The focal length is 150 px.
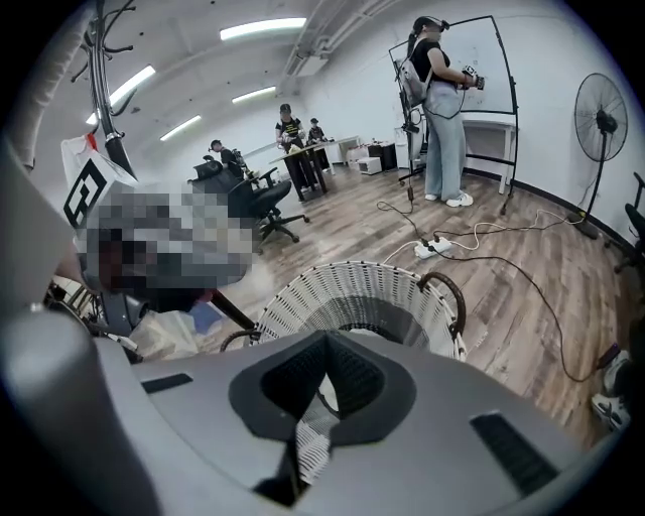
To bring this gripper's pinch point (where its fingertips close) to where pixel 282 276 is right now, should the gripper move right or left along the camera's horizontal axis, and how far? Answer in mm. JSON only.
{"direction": "left", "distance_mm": 306}

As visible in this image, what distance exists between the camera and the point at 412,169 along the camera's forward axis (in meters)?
1.727

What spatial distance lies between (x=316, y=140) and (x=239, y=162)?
219.2 cm

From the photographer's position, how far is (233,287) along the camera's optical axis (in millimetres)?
1153

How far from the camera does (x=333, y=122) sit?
135.26 inches

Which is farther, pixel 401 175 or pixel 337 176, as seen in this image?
pixel 337 176

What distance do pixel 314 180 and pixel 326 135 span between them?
2.697m

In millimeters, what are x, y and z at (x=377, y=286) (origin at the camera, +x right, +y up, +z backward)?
(132, -74, -381)

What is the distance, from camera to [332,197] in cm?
209.5

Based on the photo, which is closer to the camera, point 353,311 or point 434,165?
point 353,311

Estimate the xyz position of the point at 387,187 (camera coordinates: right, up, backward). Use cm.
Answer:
(78.4, 90.4, -178.7)

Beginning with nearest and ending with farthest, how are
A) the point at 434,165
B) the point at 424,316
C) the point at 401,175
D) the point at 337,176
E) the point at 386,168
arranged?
the point at 424,316, the point at 434,165, the point at 401,175, the point at 386,168, the point at 337,176

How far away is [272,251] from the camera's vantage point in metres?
1.391

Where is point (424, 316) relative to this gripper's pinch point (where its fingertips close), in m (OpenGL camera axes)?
(0.219, -0.074, -0.179)

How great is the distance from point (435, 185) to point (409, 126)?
1.921 ft

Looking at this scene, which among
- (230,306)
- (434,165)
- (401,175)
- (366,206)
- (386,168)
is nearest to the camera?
(230,306)

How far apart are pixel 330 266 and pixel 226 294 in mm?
1133

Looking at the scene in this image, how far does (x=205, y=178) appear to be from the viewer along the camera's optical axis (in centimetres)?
118.3

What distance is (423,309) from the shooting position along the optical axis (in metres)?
0.283

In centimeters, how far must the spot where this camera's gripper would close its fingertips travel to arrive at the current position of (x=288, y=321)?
31.4

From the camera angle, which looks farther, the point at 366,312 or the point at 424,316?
the point at 366,312

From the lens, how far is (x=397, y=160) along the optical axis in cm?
239.0

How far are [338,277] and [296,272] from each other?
68.7 cm

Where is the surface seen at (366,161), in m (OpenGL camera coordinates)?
(0.703, 1.704, -2.391)

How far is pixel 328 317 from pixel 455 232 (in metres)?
1.019

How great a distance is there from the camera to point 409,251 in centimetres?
87.0

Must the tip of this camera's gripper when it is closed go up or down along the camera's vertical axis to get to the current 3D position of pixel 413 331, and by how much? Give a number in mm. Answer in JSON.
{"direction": "down", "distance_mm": 137}
